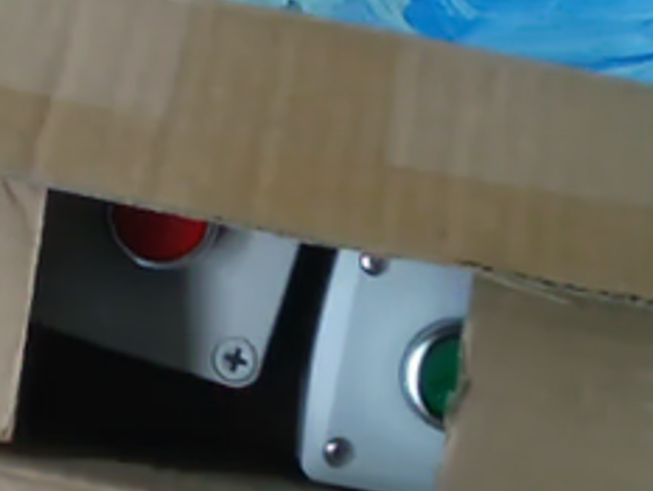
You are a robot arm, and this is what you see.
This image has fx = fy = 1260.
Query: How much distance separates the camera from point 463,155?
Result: 26.5 cm
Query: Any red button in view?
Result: yep
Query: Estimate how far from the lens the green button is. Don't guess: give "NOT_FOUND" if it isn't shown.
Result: 33.0 cm
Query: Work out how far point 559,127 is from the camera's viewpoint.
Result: 27.3 cm
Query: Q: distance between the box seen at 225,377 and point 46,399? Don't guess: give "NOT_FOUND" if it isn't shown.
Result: 5.1 cm
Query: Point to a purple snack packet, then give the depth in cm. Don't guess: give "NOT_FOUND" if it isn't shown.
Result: NOT_FOUND
